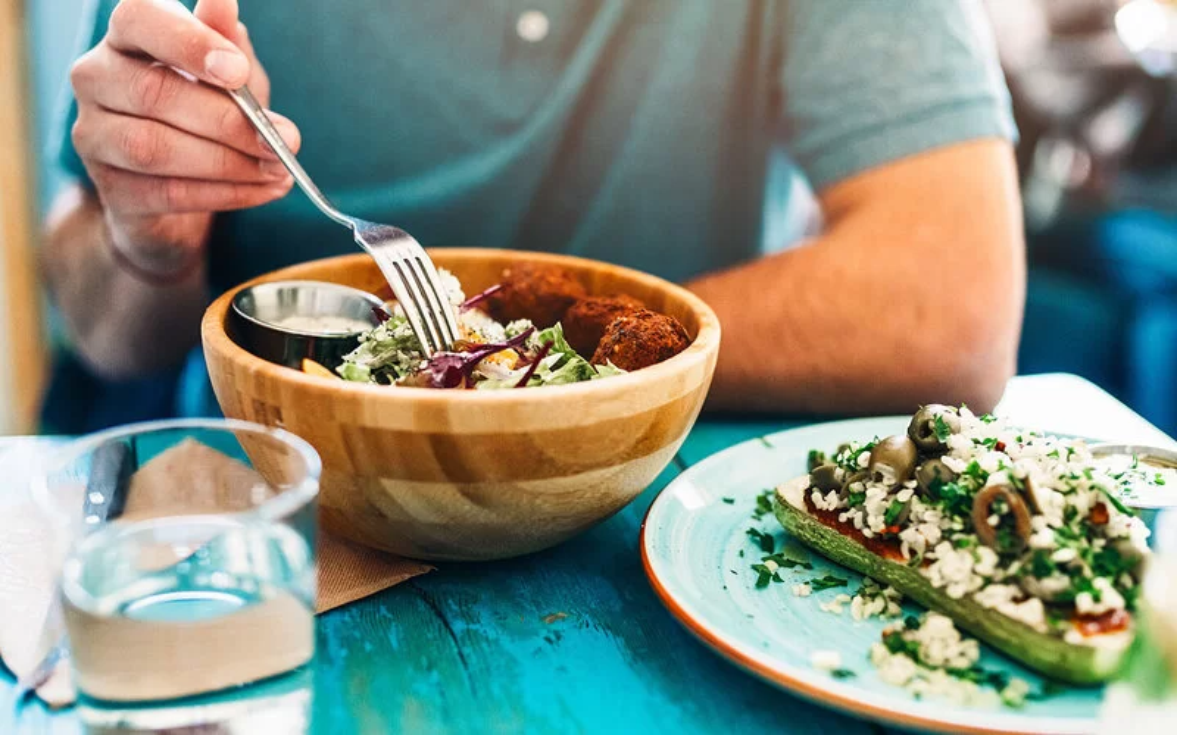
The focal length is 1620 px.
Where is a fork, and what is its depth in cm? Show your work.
Position in the image: (375, 243)
Endpoints: (234, 90), (455, 340)
Apparent size = √((455 - 234)² + (340 - 90)²) = 334 px
Actual size ≈ 14.2 cm
Distance = focal length × actual size / apparent size = 1620 × 14.2 / 334 = 68.9 cm
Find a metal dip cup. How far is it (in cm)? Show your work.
Position in the image: (296, 319)
Endpoints: (230, 322), (377, 319)
Apparent size = √((377 - 230)² + (322 - 319)²) = 147 px
Actual size ≈ 6.3 cm
Distance = focal length × actual size / apparent size = 1620 × 6.3 / 147 = 69.4 cm
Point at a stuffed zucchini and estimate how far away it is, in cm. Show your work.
Position in the image: (986, 535)
Endpoints: (809, 462), (1136, 594)
Apparent size = √((1136 - 809)² + (594 - 462)²) = 353 px
Actual size ≈ 12.4 cm
Distance = focal length × actual size / apparent size = 1620 × 12.4 / 353 = 56.9 cm
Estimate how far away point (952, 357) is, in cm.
85.2
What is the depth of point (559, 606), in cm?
60.9
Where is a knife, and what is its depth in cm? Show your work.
Position in the image: (94, 515)
Endpoints: (18, 706), (121, 441)
Apparent size = √((121 - 18)² + (706 - 441)²) = 284 px
Actual size ≈ 10.8 cm
Distance = focal length × actual size / apparent size = 1620 × 10.8 / 284 = 61.6 cm
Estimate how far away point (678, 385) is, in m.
0.599
